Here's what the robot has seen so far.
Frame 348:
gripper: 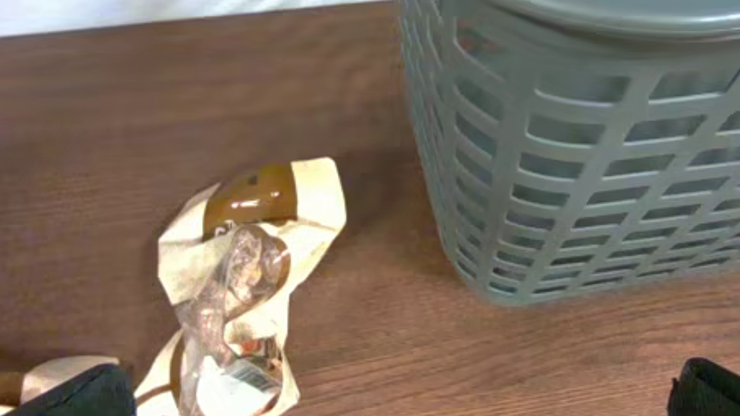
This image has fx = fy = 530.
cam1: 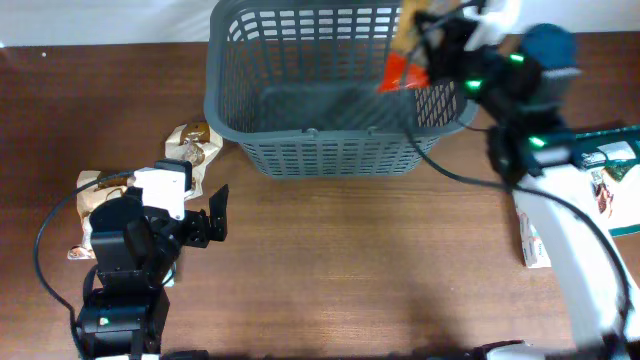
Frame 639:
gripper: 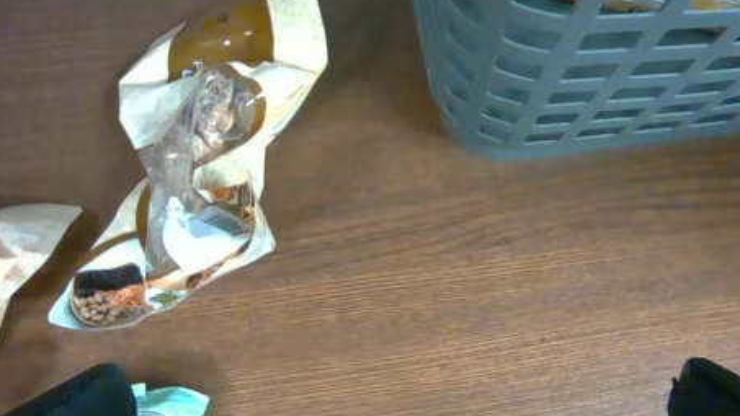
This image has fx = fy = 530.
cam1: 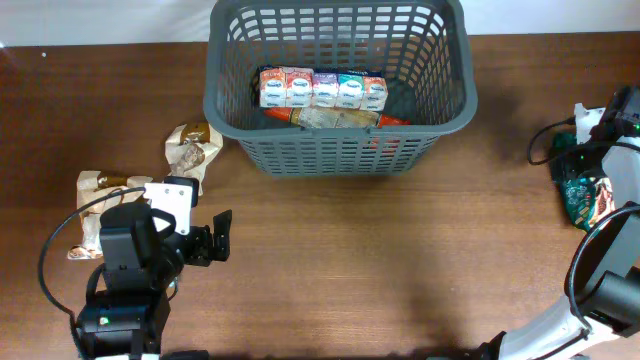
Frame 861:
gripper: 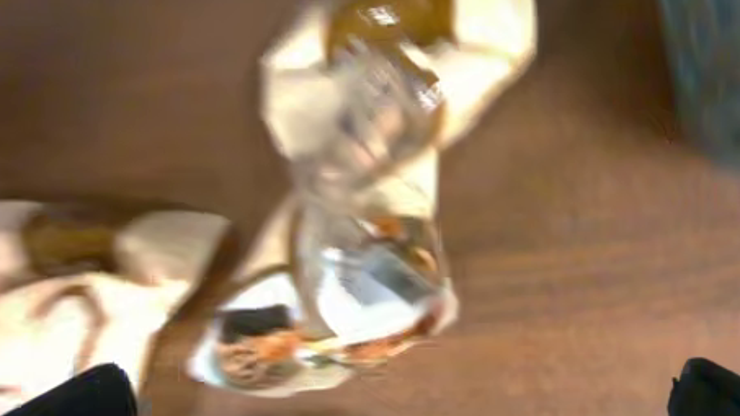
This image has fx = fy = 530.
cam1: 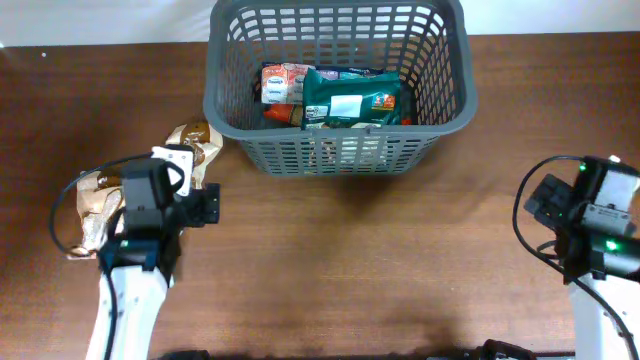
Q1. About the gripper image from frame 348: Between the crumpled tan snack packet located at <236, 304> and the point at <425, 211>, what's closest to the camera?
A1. The crumpled tan snack packet located at <236, 304>

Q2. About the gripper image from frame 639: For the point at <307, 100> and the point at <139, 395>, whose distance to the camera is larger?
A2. The point at <307, 100>

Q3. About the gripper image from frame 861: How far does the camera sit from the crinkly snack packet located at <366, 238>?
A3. 215 millimeters

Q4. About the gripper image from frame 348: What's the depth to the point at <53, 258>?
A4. 410 millimeters

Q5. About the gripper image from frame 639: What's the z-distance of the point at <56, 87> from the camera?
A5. 375 millimeters

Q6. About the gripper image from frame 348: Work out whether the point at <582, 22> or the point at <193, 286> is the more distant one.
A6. The point at <193, 286>

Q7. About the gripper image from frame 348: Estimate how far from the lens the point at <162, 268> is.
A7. 366 millimeters

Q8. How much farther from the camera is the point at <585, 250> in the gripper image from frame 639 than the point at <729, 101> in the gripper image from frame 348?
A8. 151 millimeters

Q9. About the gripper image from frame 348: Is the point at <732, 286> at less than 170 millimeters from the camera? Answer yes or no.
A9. No

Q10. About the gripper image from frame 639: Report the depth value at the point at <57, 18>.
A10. 399 millimeters

